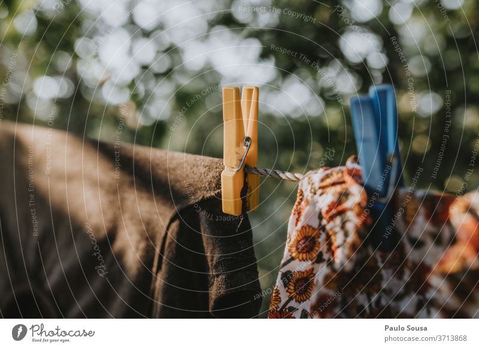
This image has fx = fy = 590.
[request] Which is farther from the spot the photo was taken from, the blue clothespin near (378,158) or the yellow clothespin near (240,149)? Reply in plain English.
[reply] My answer is the yellow clothespin.
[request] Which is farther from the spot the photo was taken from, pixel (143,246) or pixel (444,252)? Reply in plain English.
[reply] My answer is pixel (143,246).
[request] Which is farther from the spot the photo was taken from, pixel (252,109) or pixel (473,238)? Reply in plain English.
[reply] My answer is pixel (252,109).
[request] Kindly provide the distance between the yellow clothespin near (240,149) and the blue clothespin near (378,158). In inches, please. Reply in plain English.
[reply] Roughly 3.1in in a straight line.
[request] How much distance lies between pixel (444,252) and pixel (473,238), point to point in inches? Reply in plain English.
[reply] About 0.6in, straight-line.
